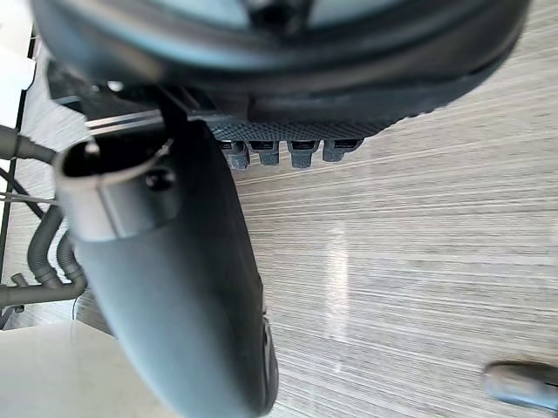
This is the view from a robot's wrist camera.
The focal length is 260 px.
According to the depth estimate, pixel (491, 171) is 0.49 m from the camera.
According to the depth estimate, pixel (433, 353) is 0.51 m from the camera.
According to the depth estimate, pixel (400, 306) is 0.55 m from the camera.
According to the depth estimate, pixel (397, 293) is 0.56 m from the camera.
